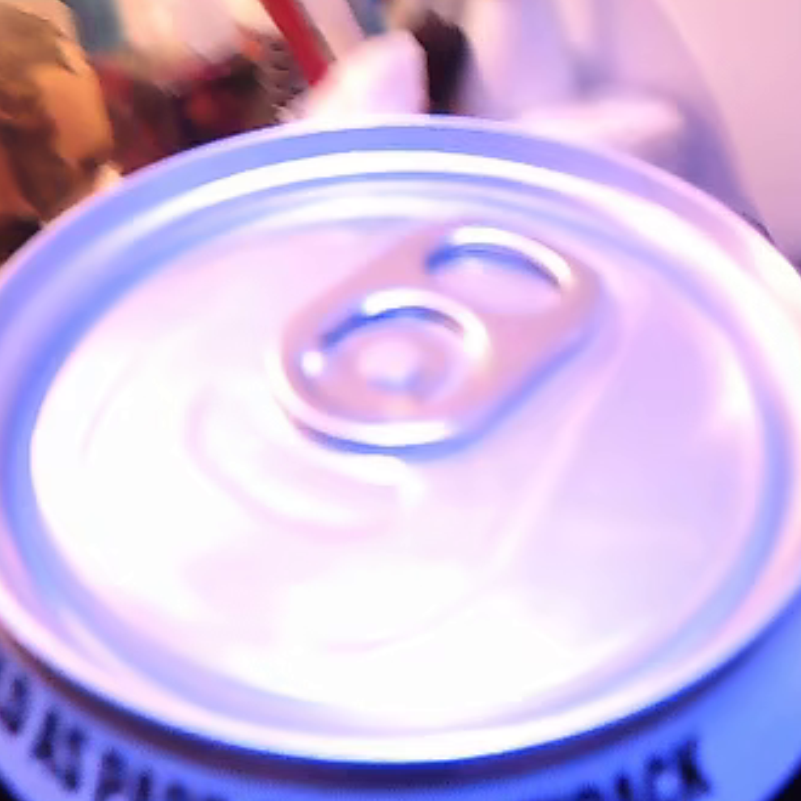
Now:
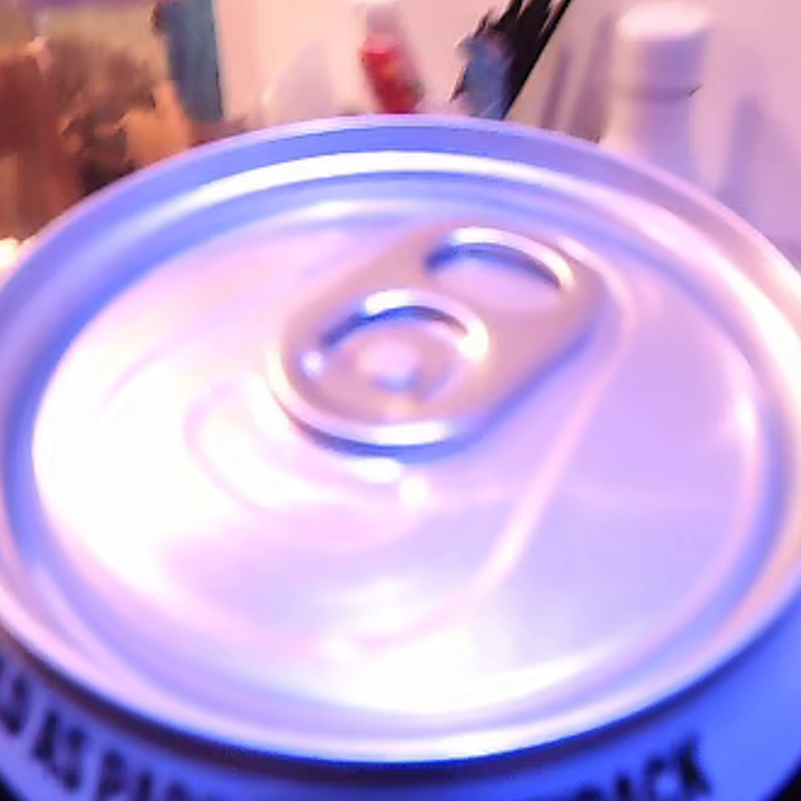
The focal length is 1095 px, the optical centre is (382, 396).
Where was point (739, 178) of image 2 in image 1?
[604, 32]
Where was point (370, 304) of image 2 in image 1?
moved
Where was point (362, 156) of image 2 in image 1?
moved
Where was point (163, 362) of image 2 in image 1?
moved
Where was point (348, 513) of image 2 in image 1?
moved
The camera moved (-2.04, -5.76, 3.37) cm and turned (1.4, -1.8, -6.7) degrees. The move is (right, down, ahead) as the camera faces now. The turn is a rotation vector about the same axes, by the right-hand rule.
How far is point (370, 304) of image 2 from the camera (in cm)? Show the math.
Same point in image 1: it moved, so can't triangulate
Depth ≈ 7.8 cm
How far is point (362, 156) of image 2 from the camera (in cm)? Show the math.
Same point in image 1: it moved, so can't triangulate
Depth ≈ 8.6 cm
